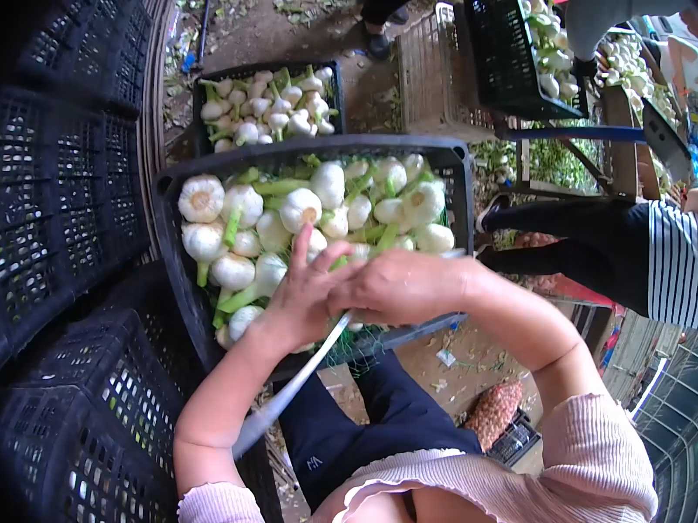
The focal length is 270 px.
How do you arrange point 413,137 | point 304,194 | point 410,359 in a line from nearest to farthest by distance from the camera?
point 304,194, point 413,137, point 410,359

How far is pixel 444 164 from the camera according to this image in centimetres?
41.0

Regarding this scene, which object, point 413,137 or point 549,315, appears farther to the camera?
point 413,137

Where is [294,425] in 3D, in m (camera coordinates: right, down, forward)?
(-0.114, 0.321, 0.456)

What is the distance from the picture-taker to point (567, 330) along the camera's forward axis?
0.211 m

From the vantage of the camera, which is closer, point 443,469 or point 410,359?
point 443,469

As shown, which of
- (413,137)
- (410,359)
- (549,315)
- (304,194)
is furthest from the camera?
(410,359)

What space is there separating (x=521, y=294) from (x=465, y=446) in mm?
341

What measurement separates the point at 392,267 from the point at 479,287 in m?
0.077

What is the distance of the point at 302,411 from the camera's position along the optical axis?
47.1 centimetres

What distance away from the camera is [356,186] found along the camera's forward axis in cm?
34.9

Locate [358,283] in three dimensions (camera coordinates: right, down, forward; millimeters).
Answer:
(8, 18, 219)

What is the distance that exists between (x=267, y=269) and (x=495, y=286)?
0.261 meters

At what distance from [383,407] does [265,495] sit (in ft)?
2.102

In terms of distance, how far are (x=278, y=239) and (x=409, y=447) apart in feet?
1.244

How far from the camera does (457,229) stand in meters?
0.419

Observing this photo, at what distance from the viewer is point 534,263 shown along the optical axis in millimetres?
1262

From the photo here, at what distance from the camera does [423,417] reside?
1.500 feet

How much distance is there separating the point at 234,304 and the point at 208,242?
0.094 metres

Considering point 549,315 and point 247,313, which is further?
point 247,313

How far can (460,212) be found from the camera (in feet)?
1.315

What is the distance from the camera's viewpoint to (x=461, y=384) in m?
1.634

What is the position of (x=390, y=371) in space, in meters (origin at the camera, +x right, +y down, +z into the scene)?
(0.102, 0.278, 0.638)
